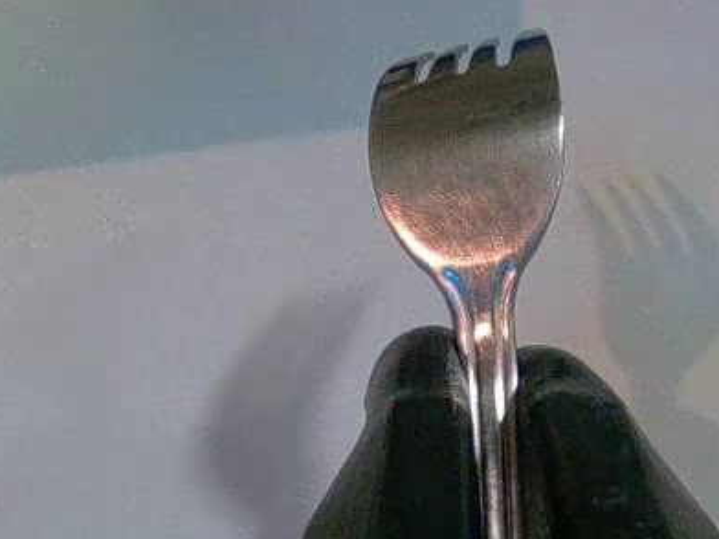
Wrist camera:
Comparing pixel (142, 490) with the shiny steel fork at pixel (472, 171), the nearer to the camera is the shiny steel fork at pixel (472, 171).
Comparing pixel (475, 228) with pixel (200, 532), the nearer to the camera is pixel (475, 228).
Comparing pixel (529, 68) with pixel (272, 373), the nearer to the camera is pixel (529, 68).
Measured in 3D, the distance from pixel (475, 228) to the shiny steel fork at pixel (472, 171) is 0.9 cm.
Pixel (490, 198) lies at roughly 10.5 cm from the camera.
